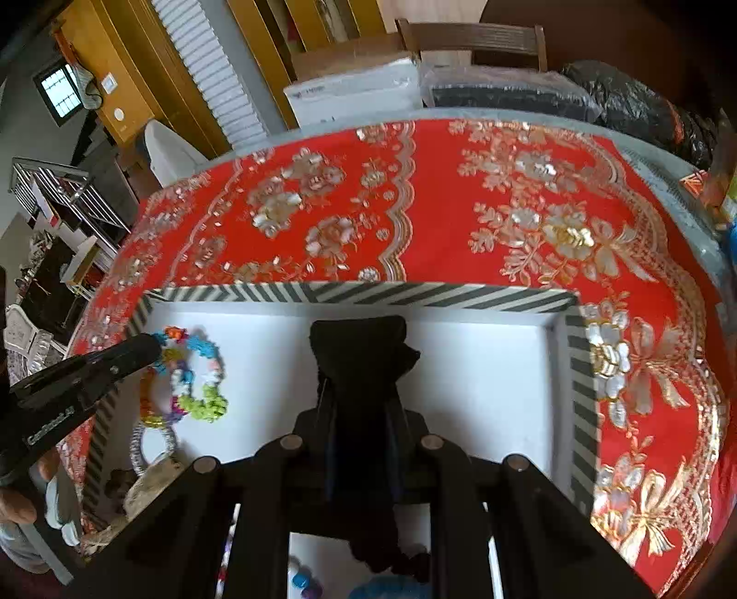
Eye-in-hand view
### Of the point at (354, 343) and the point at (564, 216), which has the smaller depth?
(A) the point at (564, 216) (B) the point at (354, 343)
B

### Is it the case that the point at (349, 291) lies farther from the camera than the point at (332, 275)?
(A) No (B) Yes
A

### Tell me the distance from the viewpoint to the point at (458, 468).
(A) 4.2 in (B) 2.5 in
B

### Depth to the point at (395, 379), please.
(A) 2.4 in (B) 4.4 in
B

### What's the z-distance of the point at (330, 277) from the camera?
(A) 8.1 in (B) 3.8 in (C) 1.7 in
A

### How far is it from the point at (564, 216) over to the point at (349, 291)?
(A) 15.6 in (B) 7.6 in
B

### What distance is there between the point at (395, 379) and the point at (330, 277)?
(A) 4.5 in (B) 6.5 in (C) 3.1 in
A

